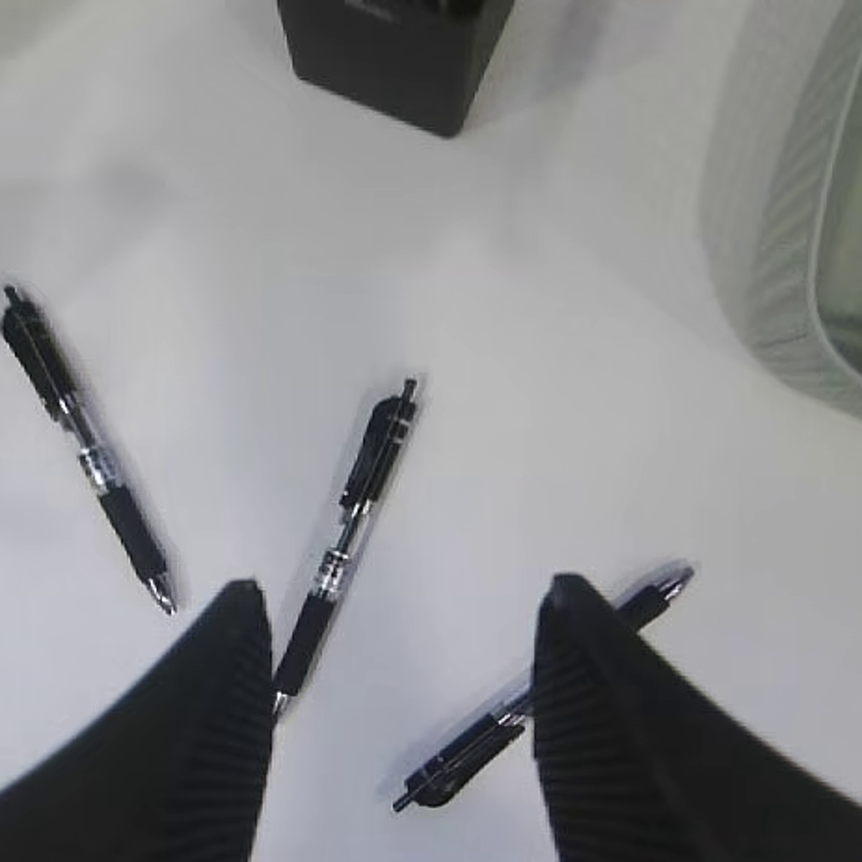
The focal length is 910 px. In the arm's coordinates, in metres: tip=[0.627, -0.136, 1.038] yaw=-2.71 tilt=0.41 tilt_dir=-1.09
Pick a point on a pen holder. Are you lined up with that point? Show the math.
Pen holder: pixel (401, 45)
Spot straight below the gripper: (401, 463)
Error right in the picture ≈ 0.001 m
Error up in the picture ≈ 0.147 m
Picture right, in the arm's axes = (cos(yaw), sin(yaw)) = (cos(-2.71), sin(-2.71)) = (-0.908, -0.418)
Picture up, in the arm's axes = (-sin(yaw), cos(yaw)) = (0.418, -0.908)
Move = error right × picture right + error up × picture up = 0.001 × (-0.908, -0.418) + 0.147 × (0.418, -0.908) = (0.061, -0.134) m
Goal = tip + move = (0.627, -0.136) + (0.061, -0.134) = (0.688, -0.270) m
Length of the move = √(0.061² + (-0.134)²) = 0.147 m
Lined up (within 0.02 m)? 0.147 ≥ 0.02, so no
